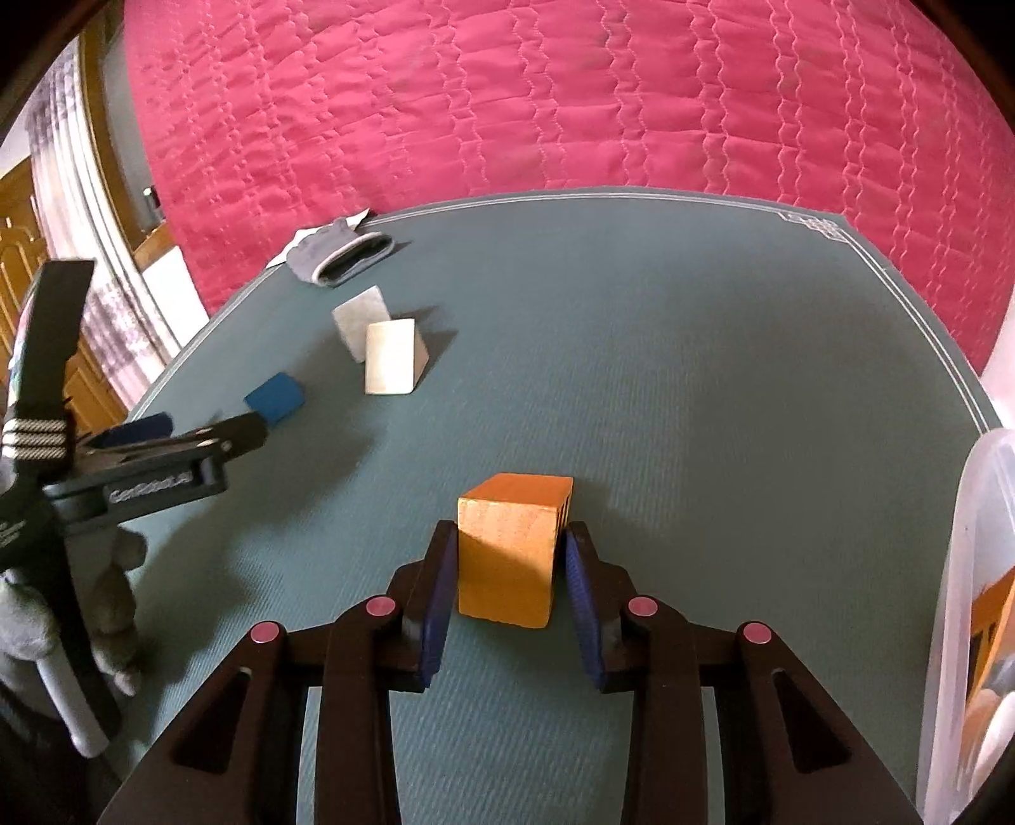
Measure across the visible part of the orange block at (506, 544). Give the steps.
Real span ≈ 2.8 cm
Opposite edges: (458, 536), (553, 553)
Span in pixels = √((553 − 458)² + (553 − 536)²) = 97 px
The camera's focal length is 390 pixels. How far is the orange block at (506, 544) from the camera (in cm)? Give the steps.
Depth = focal length × real span ÷ span in pixels = 390 × 2.8 ÷ 97 = 11.3 cm
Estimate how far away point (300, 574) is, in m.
0.138
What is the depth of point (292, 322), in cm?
29.7
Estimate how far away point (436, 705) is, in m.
0.100
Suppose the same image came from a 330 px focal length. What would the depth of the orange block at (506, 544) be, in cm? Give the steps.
Depth = focal length × real span ÷ span in pixels = 330 × 2.8 ÷ 97 = 9.5 cm
